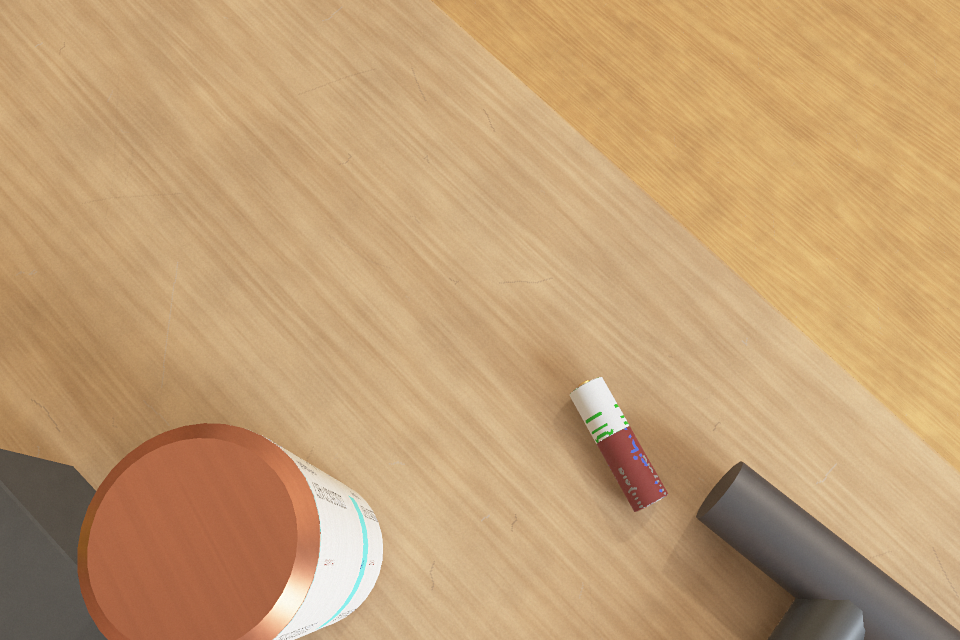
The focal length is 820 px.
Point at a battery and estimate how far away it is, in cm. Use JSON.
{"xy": [618, 444], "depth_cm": 30.3}
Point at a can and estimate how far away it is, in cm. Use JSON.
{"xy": [223, 541], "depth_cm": 17.7}
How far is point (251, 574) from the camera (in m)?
0.175
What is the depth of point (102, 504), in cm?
17.9
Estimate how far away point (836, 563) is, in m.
0.279
